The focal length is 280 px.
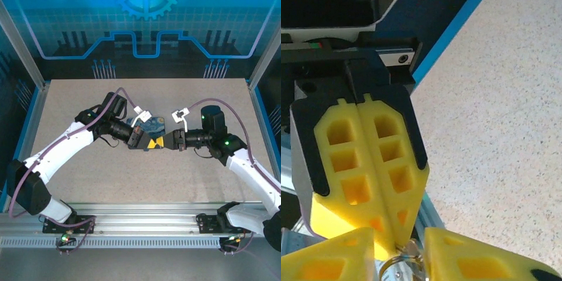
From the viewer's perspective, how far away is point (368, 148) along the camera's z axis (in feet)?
0.362

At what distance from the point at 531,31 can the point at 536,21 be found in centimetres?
1.9

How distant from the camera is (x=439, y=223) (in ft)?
1.507

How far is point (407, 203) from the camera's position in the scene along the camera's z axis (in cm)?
11.2

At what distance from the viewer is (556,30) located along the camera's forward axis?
45.4 centimetres

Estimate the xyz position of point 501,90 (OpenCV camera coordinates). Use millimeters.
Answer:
(135, -85, 486)

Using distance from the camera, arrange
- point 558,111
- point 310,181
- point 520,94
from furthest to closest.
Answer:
1. point 520,94
2. point 558,111
3. point 310,181

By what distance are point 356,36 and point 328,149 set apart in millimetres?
64

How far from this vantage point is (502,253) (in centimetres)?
7.3

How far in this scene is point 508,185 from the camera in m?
0.399

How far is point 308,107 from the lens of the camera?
10.4cm

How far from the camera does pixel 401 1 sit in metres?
0.675

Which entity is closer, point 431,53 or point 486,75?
point 486,75

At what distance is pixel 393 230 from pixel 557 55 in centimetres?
42.0

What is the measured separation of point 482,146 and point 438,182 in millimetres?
103

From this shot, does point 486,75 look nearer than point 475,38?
Yes

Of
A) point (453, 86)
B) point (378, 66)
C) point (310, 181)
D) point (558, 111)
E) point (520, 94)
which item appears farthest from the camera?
point (453, 86)

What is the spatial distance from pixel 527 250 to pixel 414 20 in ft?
1.928

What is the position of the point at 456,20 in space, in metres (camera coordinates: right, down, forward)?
(0.089, -0.307, 0.722)

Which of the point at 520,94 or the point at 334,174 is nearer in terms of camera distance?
the point at 334,174

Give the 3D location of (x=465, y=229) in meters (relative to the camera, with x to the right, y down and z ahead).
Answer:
(0.063, 0.132, 0.419)

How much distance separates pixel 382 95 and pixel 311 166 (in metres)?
0.043

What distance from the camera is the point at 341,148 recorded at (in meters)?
0.105
